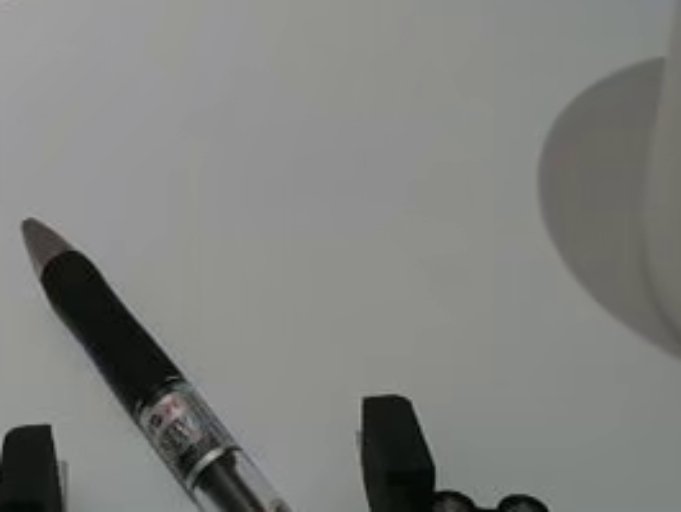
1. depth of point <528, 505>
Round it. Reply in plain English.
The distance between the lens and point <528, 505> is 17 centimeters.
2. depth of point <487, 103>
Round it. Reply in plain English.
The distance between the lens and point <487, 103> is 24 centimeters.
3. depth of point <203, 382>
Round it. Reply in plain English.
The distance between the lens and point <203, 382> is 19 centimeters.
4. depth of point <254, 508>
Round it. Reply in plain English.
The distance between the lens and point <254, 508> is 17 centimeters.
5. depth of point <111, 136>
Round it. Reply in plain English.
The distance between the lens and point <111, 136> is 23 centimeters.
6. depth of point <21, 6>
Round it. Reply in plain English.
The distance between the lens and point <21, 6> is 25 centimeters.
